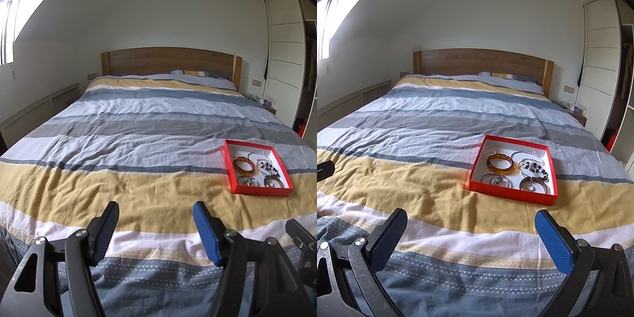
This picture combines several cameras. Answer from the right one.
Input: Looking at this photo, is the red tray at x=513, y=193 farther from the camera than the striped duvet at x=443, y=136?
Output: No
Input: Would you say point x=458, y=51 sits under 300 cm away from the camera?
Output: Yes
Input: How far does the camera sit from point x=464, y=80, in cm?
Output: 147.1
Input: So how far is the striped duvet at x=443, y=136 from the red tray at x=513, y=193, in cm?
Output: 32.0
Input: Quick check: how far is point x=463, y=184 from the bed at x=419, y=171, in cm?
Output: 11.9
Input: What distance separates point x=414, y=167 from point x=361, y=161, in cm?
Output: 19.8
